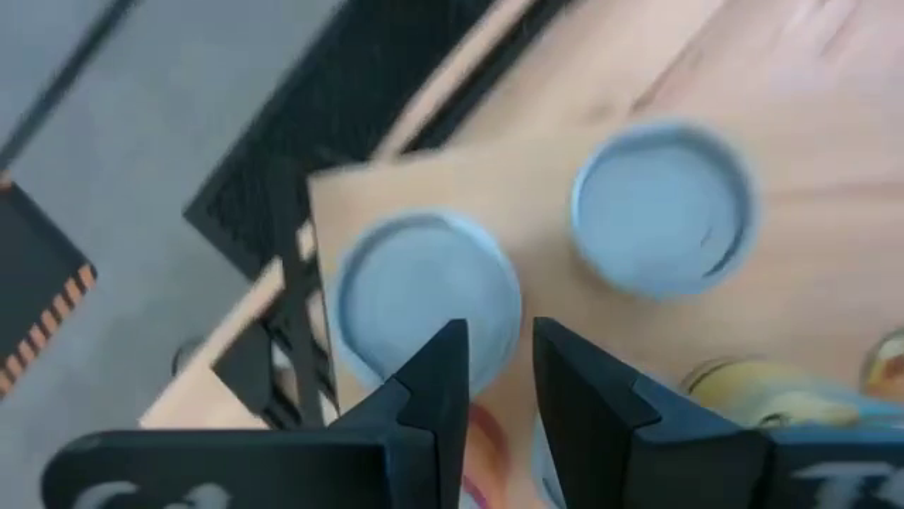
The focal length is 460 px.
The range from the camera to the grey lid at (664, 197) is 165 millimetres.
For the grey lid at (664, 197), the width is 63 millimetres.
